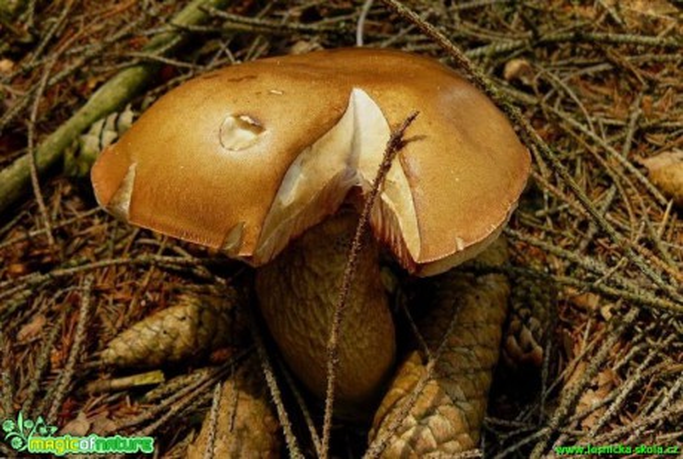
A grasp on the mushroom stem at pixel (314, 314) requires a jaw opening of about 4.6 centimetres.
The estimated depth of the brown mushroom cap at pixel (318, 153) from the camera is 33.6 centimetres.
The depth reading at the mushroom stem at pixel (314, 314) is 37.2 centimetres.
